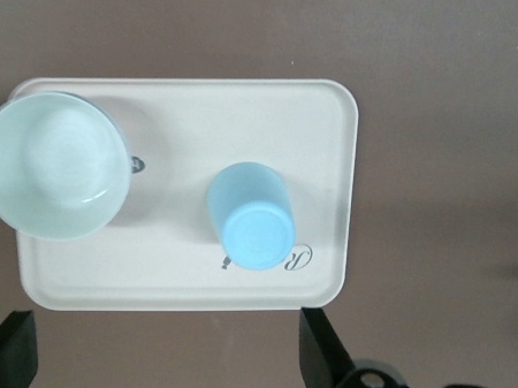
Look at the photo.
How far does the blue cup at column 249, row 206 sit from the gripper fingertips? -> 17.7 centimeters
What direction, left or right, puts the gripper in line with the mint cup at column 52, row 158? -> left
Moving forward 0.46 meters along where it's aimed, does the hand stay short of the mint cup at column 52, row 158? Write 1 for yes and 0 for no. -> 0
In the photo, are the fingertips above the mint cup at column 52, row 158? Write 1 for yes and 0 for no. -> 0
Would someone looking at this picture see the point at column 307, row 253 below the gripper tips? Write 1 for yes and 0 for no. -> 0
